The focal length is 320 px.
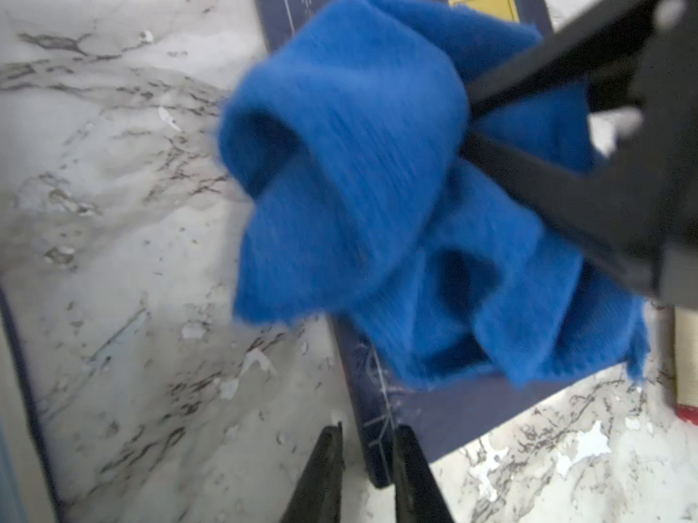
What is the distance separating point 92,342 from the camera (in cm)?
8.5

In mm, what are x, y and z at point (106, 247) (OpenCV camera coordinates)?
(-68, -4, 91)

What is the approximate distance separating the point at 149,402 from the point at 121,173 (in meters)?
0.062

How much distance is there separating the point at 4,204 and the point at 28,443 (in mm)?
56

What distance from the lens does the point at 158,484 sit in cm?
8.3

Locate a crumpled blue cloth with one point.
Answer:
(367,166)

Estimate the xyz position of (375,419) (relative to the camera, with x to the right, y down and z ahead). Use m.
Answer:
(0.009, 0.047, 0.102)

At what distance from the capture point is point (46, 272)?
0.279 ft

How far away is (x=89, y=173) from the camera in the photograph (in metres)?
0.093

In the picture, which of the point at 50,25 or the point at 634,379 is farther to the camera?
the point at 634,379

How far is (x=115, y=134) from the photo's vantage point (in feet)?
0.319

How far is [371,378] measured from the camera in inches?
4.08

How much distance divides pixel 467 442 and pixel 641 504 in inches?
3.87

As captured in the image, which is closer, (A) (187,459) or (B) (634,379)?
(A) (187,459)

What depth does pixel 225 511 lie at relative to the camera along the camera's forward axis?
87 millimetres

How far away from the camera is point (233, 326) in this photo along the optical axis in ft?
0.318

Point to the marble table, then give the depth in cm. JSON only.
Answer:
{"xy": [97, 215], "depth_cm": 9.1}

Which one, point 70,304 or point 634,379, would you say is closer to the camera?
point 70,304

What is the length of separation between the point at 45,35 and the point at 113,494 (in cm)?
12.2
